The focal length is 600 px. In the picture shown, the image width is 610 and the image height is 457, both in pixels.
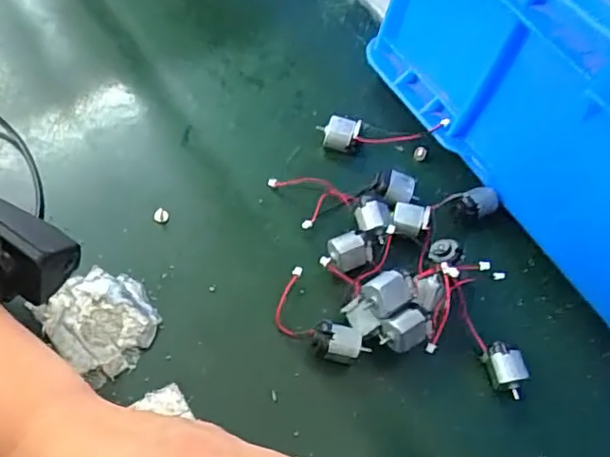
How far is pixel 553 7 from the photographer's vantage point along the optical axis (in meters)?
0.29

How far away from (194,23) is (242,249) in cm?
20.4

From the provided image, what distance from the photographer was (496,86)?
0.34 meters

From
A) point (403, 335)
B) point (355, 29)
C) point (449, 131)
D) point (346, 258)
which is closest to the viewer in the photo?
point (403, 335)

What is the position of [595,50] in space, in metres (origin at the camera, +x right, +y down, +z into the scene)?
(0.123, -0.076, 0.275)

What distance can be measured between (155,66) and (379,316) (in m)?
0.25

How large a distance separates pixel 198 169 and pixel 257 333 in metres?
0.12

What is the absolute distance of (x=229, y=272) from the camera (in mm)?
334

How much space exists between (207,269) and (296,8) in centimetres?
22.8

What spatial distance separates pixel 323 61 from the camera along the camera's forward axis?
0.43 meters

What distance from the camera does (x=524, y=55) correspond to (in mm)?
316

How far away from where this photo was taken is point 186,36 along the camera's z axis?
17.56 inches

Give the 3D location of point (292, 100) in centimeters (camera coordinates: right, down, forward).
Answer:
(-0.9, -8.4, 40.3)

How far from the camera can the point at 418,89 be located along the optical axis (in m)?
0.39

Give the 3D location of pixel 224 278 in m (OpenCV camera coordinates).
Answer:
(-0.045, 0.028, 0.332)

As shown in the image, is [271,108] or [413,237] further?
[271,108]

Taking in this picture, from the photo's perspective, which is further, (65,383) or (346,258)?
(346,258)

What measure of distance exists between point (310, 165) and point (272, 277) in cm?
8.6

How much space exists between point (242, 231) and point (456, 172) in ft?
0.45

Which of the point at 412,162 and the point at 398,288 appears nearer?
the point at 398,288

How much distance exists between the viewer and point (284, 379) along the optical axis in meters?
0.30

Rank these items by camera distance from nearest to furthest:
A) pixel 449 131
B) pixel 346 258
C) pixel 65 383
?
pixel 65 383 < pixel 346 258 < pixel 449 131

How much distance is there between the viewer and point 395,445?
29.6 cm
